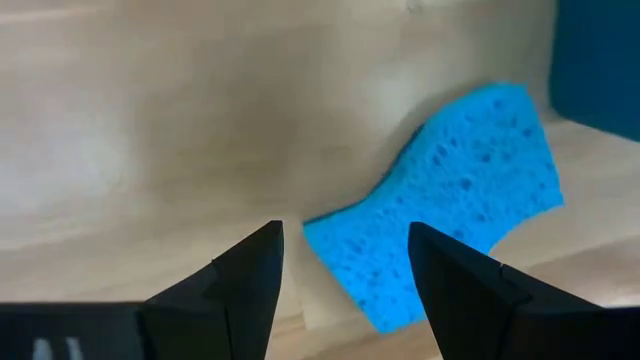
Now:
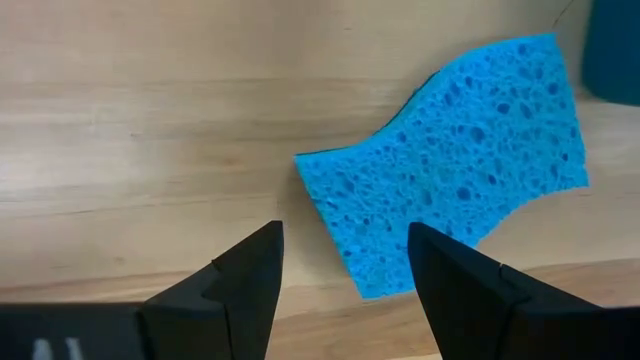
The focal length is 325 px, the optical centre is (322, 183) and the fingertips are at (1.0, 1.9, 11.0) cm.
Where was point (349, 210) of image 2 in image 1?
[359, 268]
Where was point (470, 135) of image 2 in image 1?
[459, 186]
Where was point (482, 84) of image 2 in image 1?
[465, 141]
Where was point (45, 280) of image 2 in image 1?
out of view
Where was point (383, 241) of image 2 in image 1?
[392, 287]
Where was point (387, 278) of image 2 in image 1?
[399, 314]
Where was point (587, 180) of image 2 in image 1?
[563, 200]
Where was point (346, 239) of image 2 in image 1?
[360, 291]
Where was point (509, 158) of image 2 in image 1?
[495, 197]
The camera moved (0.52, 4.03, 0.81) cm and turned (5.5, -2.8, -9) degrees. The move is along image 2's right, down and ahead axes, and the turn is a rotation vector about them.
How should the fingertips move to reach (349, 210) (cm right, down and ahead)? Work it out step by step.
Same point in image 1: (359, 268)
Lens distortion: small
With the camera's turn undone = (359, 268) rotated by (-5.5, 2.8, 9) degrees = (360, 309)
Disparity in y = 309 - 210 = 99 px
Pixels from centre = 309 - 183 = 126 px
Depth = (focal length * move down - pixels from centre * move ahead) / disparity = (325 * 4.03 - 126 * 0.81) / 99 = (1309.75 - 102.06) / 99 = 1207.69 / 99 = 12.2 cm
Right of the camera = (x - centre x) * depth / focal length = (349 - 322) * 12.2 / 325 = 1.0 cm
Down from the camera = (y - centre y) * depth / focal length = (210 - 183) * 12.2 / 325 = 1.0 cm
Offset = (right, down, depth) - fingertips = (1.0, 1.0, 12.2) - (1.0, 1.9, 11.0) = (0.0, -0.9, 1.2) cm
Between the fingers? maybe
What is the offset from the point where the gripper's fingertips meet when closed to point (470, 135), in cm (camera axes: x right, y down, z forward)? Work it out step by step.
Same point in image 1: (459, 186)
Lens distortion: small
With the camera's turn undone = (459, 186) rotated by (-5.5, 2.8, 9) degrees = (475, 241)
Disparity in y = 241 - 135 = 106 px
Pixels from centre = 241 - 183 = 58 px
Depth = (focal length * move down - pixels from centre * move ahead) / disparity = (325 * 4.03 - 58 * 0.81) / 106 = (1309.75 - 46.98) / 106 = 1262.77 / 106 = 11.9 cm
Right of the camera = (x - centre x) * depth / focal length = (470 - 322) * 11.9 / 325 = 5.4 cm
Down from the camera = (y - centre y) * depth / focal length = (135 - 183) * 11.9 / 325 = -1.8 cm
Offset = (right, down, depth) - fingertips = (5.4, -1.8, 11.9) - (1.0, 1.9, 11.0) = (4.4, -3.7, 0.9) cm
Between the fingers? no
